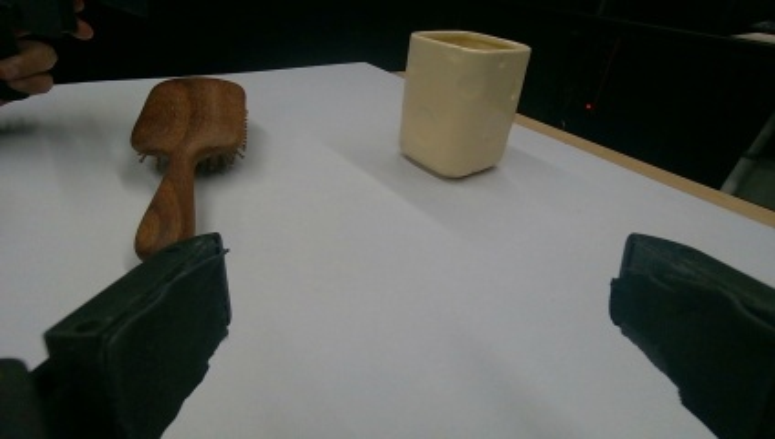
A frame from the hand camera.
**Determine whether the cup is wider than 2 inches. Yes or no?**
yes

